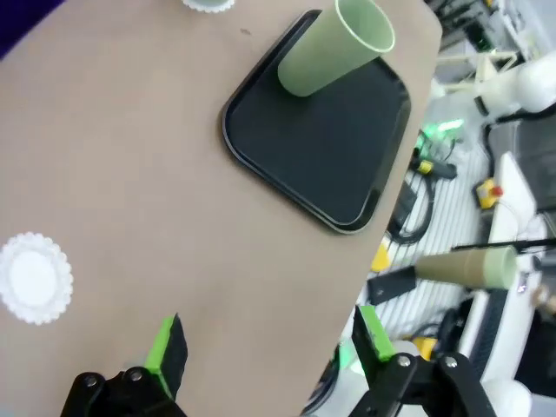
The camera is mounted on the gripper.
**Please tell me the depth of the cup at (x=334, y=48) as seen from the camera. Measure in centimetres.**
30.8 centimetres.

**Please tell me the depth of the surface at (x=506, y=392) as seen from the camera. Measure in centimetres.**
29.3 centimetres.

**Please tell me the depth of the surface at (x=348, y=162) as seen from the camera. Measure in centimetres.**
45.9 centimetres.

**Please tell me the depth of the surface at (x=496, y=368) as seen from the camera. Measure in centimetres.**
80.8 centimetres.

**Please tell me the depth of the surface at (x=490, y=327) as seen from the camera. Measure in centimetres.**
75.4 centimetres.

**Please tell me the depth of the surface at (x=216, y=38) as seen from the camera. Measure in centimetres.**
38.5 centimetres.

